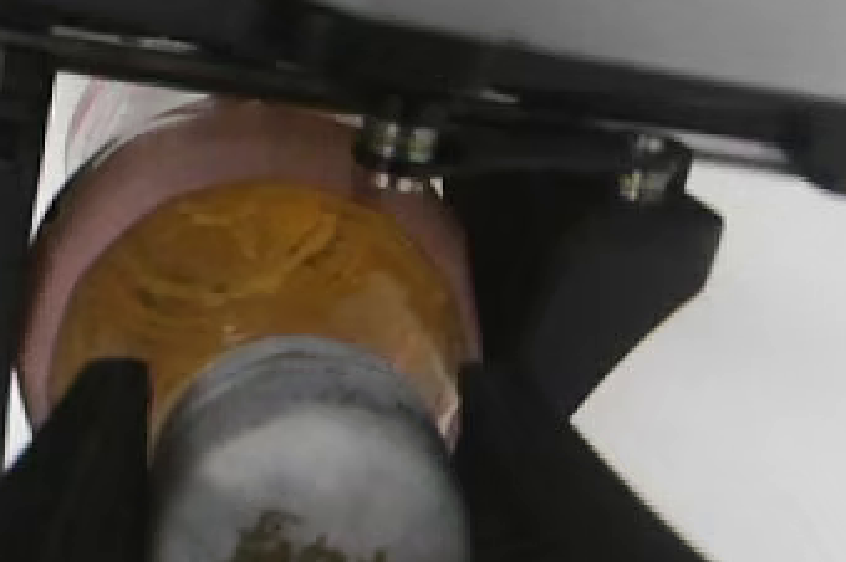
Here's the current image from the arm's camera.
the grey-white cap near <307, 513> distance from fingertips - 0.8 inches.
